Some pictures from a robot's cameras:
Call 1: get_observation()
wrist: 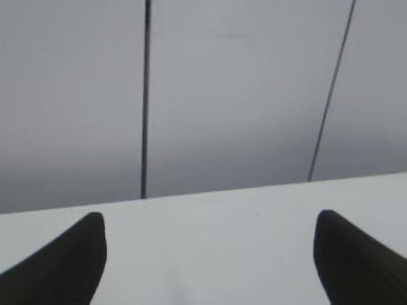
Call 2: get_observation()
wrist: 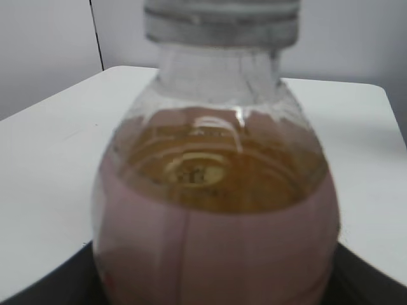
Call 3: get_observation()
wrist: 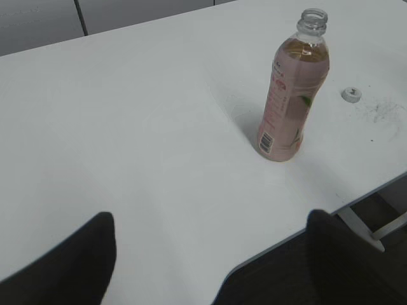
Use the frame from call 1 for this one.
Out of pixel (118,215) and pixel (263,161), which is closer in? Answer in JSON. {"result": "pixel (118,215)"}
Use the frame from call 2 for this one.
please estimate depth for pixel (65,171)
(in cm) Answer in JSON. {"result_cm": 35.9}
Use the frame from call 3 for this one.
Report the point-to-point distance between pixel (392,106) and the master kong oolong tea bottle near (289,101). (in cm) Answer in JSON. {"result_cm": 28.3}
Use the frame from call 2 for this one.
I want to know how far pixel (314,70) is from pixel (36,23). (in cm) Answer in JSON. {"result_cm": 53.3}
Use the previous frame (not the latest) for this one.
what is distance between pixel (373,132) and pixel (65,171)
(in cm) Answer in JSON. {"result_cm": 39.3}
